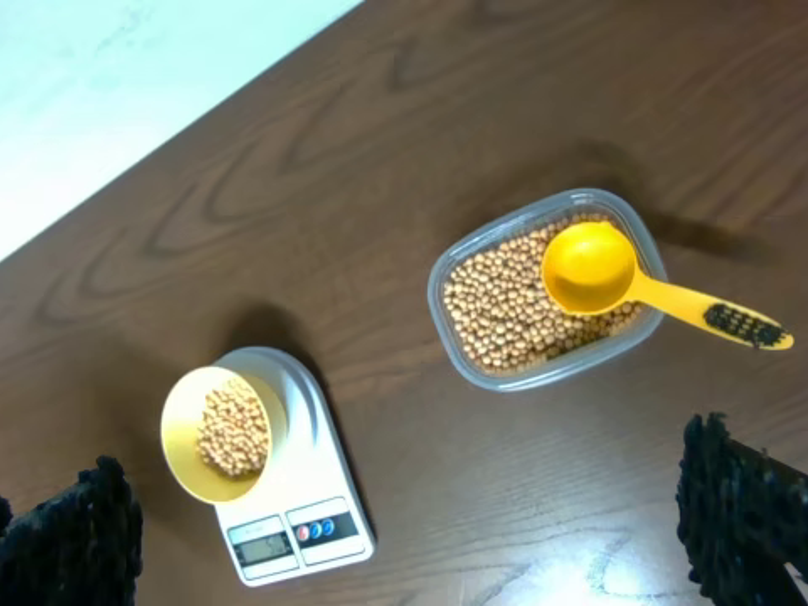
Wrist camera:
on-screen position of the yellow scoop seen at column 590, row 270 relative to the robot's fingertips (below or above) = above
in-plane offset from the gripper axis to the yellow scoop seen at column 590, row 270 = right: 14.3 cm, then down: 7.2 cm
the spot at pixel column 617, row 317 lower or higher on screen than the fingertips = higher
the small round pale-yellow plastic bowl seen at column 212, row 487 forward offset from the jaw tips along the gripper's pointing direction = 30.2 cm
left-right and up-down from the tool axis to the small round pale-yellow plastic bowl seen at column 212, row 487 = left: 16.0 cm, then down: 28.4 cm
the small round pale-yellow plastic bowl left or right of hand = left
